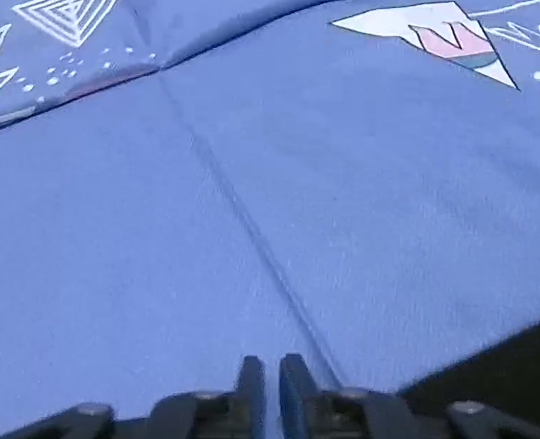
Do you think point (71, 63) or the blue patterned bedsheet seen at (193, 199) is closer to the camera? The blue patterned bedsheet seen at (193, 199).
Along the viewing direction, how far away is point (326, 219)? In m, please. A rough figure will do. 0.20 meters.
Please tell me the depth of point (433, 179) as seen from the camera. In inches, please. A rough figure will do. 8 inches.
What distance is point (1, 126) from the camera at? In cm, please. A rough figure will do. 29 centimeters.
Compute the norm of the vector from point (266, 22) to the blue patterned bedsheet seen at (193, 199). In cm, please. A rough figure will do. 15 centimeters.
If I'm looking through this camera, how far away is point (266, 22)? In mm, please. 315 millimeters.
